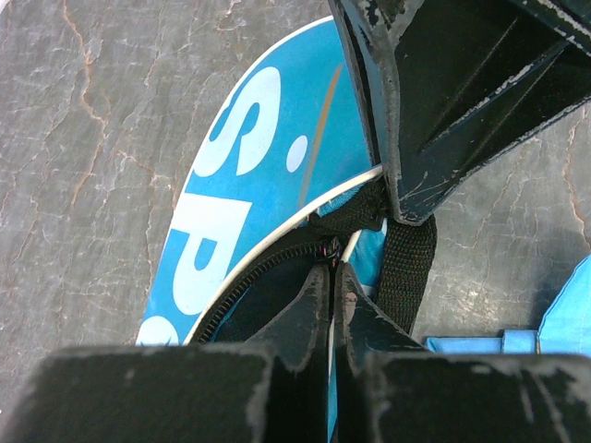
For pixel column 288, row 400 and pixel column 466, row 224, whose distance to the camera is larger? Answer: Pixel column 466, row 224
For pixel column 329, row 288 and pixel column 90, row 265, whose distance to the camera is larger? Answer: Pixel column 90, row 265
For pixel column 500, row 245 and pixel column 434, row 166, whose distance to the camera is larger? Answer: Pixel column 500, row 245
